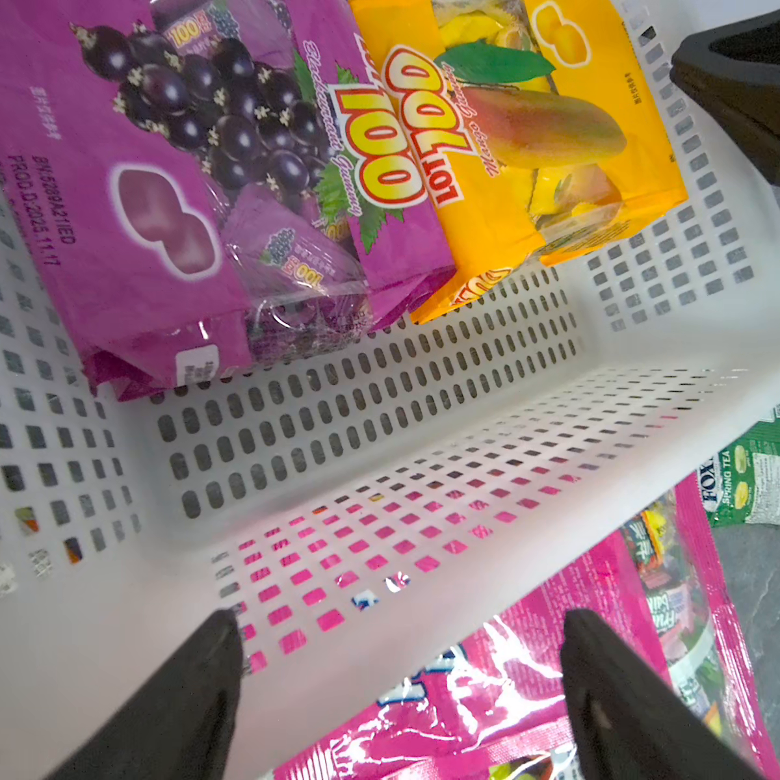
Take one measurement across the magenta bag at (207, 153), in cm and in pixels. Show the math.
Physical size ≈ 13.5 cm
Endpoints: (18, 221), (382, 92)
Size in pixels = √((382 - 18)² + (221 - 92)²) = 386 px
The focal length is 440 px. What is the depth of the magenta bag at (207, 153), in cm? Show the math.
Distance from the camera = focal length × physical size / size in pixels = 440 × 13.5 / 386 = 15.4 cm
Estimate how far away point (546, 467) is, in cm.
16.8
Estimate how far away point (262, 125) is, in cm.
16.0
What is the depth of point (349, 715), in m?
0.10
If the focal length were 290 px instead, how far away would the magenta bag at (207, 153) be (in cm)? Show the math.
Distance from the camera = focal length × physical size / size in pixels = 290 × 13.5 / 386 = 10.1 cm
